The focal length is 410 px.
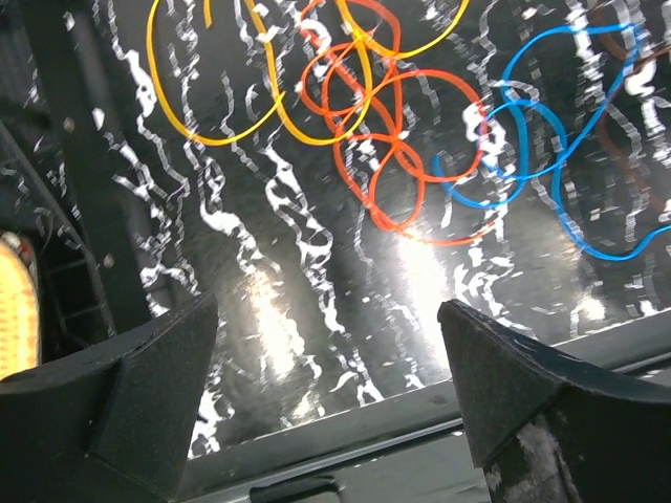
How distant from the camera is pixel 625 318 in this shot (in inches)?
12.64

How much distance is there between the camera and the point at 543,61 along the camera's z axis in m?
0.317

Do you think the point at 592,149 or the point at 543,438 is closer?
the point at 543,438

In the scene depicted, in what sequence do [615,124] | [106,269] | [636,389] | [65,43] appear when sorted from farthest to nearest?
[615,124] > [65,43] > [106,269] > [636,389]

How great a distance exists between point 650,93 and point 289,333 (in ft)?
1.115

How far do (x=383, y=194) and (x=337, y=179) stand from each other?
0.038 metres

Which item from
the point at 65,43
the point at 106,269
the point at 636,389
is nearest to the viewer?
the point at 636,389

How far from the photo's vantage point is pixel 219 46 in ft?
1.052

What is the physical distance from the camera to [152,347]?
9.2 centimetres

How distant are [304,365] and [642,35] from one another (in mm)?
369

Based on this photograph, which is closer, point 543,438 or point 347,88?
point 543,438

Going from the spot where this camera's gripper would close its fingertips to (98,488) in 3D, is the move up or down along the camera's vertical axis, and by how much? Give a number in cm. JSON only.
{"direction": "down", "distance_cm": 2.4}

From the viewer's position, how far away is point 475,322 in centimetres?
11.9

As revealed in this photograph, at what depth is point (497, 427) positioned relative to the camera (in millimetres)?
103

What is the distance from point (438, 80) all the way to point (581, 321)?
0.727 ft

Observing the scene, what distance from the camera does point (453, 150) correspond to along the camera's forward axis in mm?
320

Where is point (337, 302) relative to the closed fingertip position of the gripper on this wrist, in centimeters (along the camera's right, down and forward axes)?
(0.2, 1.8, 17.5)

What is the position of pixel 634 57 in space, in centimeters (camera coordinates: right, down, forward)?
(23.2, -15.5, 31.5)

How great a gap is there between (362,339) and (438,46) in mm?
238

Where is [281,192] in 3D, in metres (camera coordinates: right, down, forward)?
(-0.044, -0.050, 0.323)

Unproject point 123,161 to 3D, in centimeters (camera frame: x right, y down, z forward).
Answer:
(-17.1, -7.5, 32.4)

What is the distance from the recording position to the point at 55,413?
5.9 centimetres

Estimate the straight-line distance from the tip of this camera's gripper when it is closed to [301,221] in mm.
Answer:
182

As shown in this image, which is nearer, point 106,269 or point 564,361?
point 564,361

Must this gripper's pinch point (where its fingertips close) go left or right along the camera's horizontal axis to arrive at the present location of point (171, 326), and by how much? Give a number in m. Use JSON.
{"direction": "left", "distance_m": 0.041}

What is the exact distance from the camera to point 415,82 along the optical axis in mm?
319

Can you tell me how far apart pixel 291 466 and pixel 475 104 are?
13.02 inches
